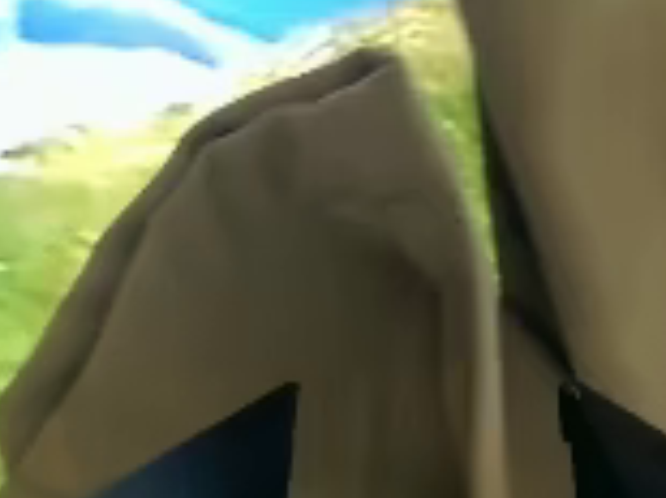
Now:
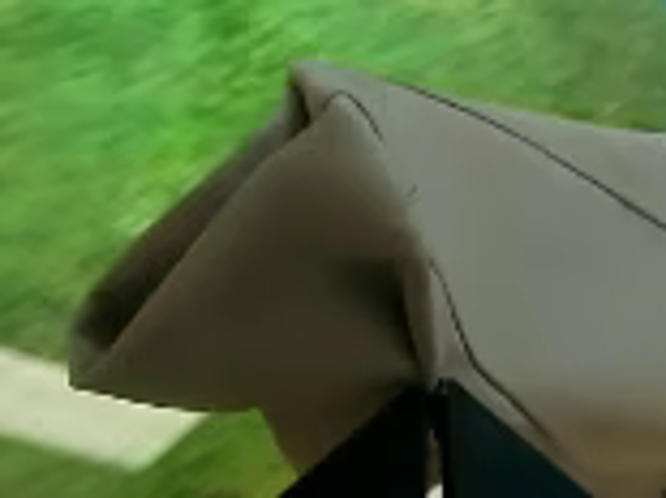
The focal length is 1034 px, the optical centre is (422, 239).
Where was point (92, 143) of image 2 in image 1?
out of view
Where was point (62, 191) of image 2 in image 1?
out of view
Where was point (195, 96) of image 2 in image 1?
out of view
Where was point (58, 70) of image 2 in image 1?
out of view
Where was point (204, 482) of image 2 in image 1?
out of view
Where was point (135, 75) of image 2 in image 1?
out of view
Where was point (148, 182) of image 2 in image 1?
out of view
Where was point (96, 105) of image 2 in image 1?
out of view
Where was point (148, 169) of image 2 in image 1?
out of view
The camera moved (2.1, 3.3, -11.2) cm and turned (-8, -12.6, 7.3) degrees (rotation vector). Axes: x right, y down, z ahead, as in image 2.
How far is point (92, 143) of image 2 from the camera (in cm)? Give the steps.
Same point in image 1: out of view, so can't triangulate
Depth by eye ≈ 32.9 cm
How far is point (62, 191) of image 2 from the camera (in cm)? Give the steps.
Same point in image 1: out of view, so can't triangulate
Depth by eye ≈ 33.0 cm
